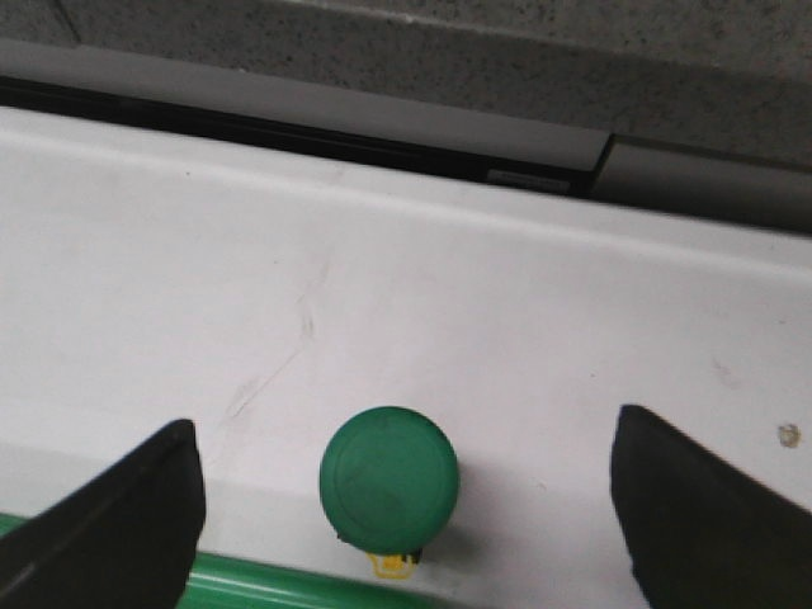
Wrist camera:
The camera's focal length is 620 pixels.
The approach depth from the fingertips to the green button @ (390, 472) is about 4.2 cm.
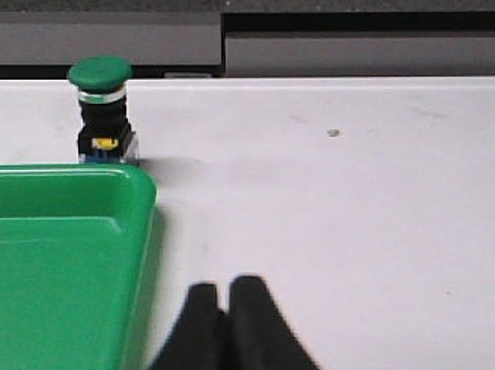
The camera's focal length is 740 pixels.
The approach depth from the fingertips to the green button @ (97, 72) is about 32.4 cm.
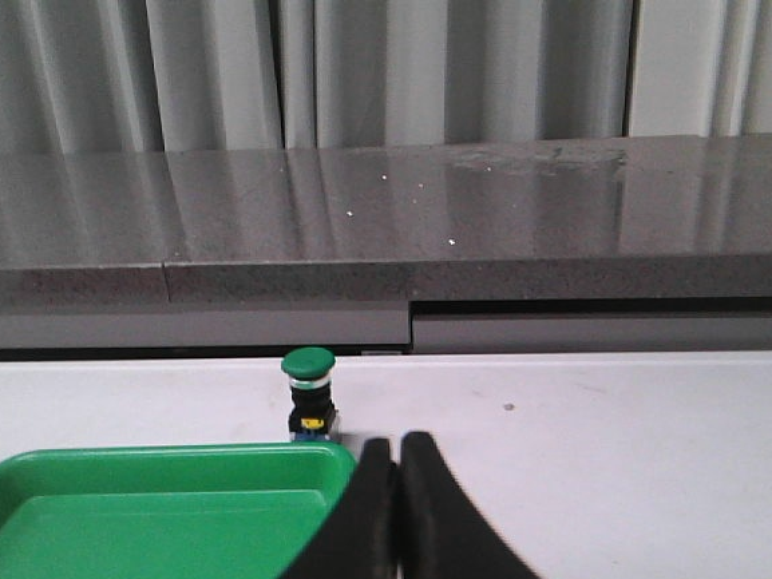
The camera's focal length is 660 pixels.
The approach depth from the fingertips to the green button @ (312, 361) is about 31.8 cm.
